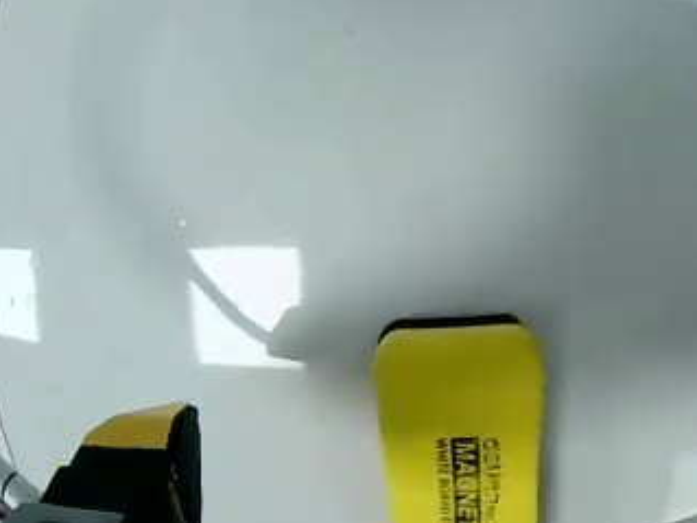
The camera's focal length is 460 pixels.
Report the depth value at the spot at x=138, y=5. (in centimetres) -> 16.3
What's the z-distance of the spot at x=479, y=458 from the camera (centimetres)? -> 12.6
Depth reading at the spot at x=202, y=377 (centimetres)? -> 16.9
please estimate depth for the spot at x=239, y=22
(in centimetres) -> 15.6
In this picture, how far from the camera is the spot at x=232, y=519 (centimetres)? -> 17.4
